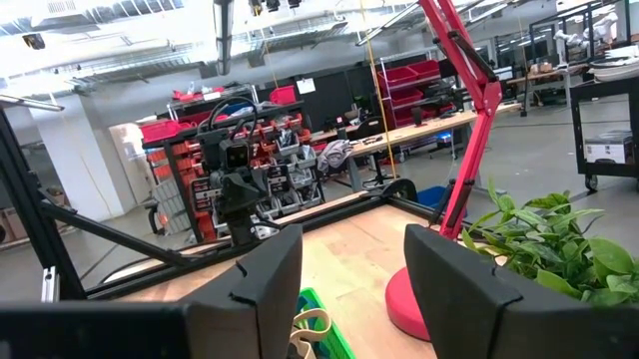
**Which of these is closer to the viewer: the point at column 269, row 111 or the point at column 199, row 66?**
the point at column 269, row 111

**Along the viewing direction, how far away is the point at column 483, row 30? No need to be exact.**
5.2m

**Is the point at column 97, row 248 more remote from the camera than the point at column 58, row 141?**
no

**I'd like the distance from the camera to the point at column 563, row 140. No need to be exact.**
3.9m

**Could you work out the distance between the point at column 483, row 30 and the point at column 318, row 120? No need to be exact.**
3.2m

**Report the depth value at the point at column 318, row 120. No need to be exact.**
4.5m

